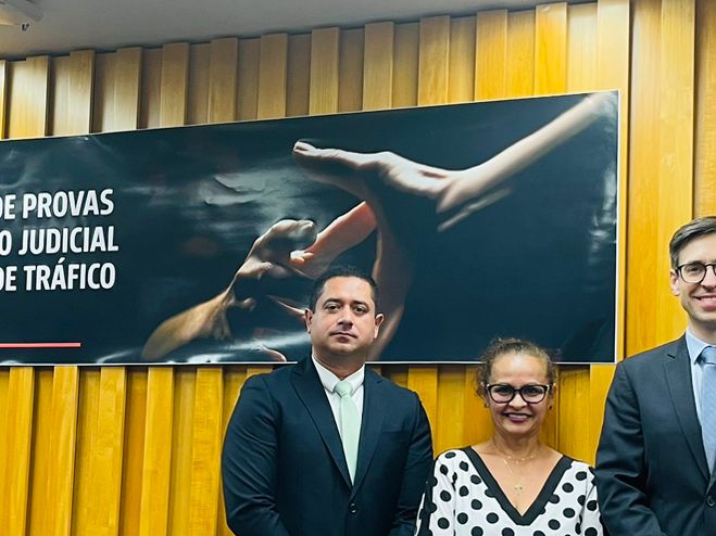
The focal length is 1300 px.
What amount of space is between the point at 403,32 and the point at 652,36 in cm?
91

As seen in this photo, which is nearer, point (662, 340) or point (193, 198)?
point (662, 340)

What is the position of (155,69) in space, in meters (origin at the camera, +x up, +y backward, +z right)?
(0.78, -5.15, -0.79)

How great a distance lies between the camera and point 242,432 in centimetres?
405

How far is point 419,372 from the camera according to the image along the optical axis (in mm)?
4506

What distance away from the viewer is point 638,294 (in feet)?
13.9

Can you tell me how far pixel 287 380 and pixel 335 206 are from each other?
0.79 m

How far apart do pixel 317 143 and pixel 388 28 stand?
0.50 metres

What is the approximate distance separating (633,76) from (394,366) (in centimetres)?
128

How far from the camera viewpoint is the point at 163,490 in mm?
4765

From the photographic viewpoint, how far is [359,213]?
4.65 m

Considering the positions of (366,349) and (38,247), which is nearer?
(366,349)

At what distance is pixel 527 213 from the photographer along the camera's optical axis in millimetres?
4411

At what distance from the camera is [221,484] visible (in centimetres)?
467

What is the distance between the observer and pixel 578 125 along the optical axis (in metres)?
4.39

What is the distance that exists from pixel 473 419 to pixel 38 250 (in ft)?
6.19

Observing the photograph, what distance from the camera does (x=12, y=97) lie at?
17.5 feet

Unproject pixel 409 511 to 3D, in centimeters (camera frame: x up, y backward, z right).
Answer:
(-76, -402, 16)

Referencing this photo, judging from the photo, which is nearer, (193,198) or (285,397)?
(285,397)

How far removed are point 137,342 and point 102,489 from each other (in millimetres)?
571

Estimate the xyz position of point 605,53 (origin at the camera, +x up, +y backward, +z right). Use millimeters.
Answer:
(722, -4439, 835)
